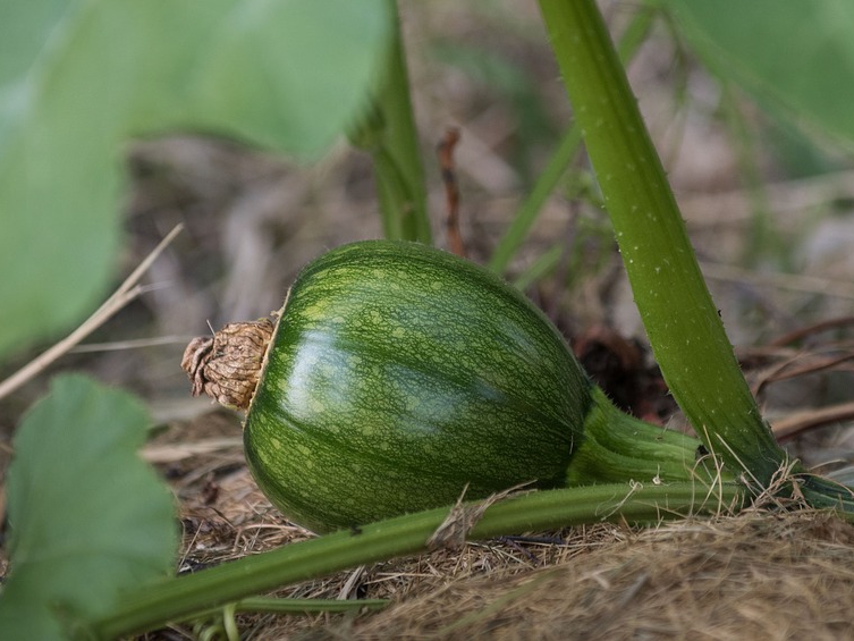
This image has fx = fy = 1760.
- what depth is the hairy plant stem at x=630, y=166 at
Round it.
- 42 centimeters.
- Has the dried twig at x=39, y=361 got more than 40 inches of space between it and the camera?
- No.
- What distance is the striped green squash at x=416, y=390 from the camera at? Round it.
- 46 centimeters.
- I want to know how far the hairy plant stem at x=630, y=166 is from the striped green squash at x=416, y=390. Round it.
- 8 centimeters.
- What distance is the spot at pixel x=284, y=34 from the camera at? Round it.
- 34 centimeters.
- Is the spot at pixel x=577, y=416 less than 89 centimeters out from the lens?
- Yes.
